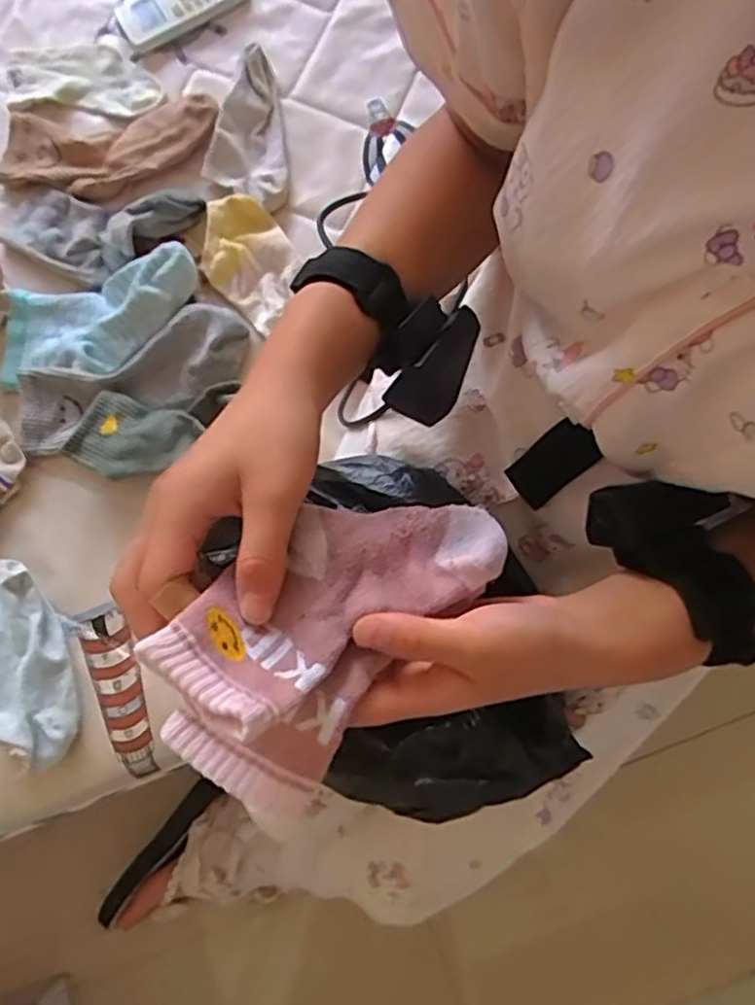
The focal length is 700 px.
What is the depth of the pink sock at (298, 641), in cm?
30.5
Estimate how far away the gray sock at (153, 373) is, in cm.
60.4
